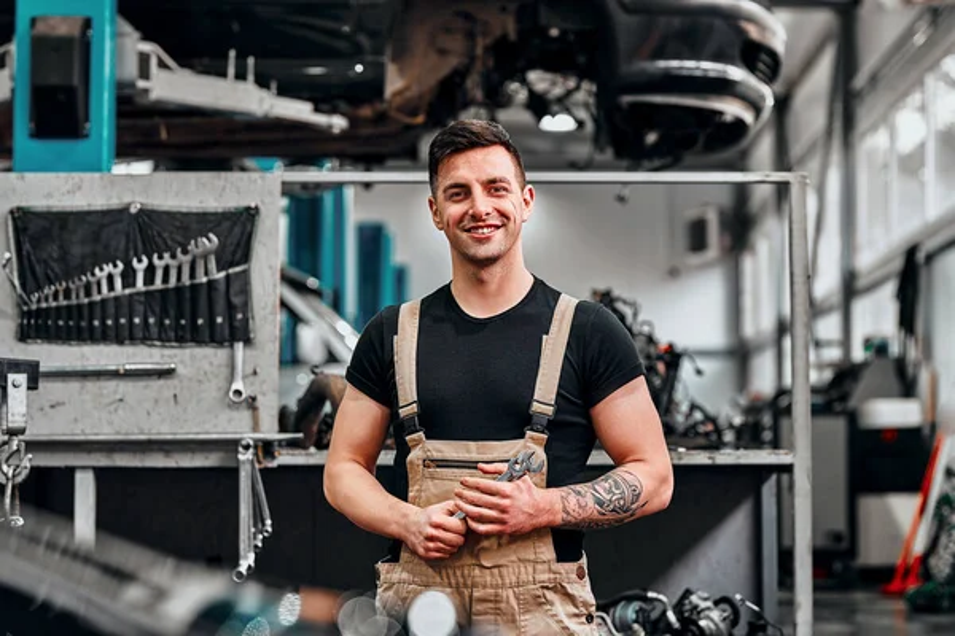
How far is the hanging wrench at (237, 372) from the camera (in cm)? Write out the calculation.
Opposite edges: (237, 341), (237, 403)
Physical size across the line of sight ≈ 16.2 cm
Apparent size = 403 − 341 = 62 px
Focal length ≈ 1450 px
Depth = focal length × physical size / apparent size = 1450 × 16.2 / 62 = 378.9 cm
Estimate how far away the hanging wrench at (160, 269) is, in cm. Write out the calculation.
Opposite edges: (161, 254), (163, 284)
Physical size across the line of sight ≈ 8.1 cm
Apparent size = √((163 − 161)² + (284 − 254)²) = 30 px
Depth = focal length × physical size / apparent size = 1450 × 8.1 / 30 = 391.5 cm
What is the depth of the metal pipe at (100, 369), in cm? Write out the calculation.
Opposite edges: (40, 369), (176, 369)
Physical size across the line of sight ≈ 35.7 cm
Apparent size = 176 − 40 = 136 px
Depth = focal length × physical size / apparent size = 1450 × 35.7 / 136 = 380.6 cm
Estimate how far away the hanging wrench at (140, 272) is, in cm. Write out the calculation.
Opposite edges: (136, 257), (140, 289)
Physical size across the line of sight ≈ 8.6 cm
Apparent size = √((140 − 136)² + (289 − 257)²) = 32 px
Depth = focal length × physical size / apparent size = 1450 × 8.6 / 32 = 389.7 cm
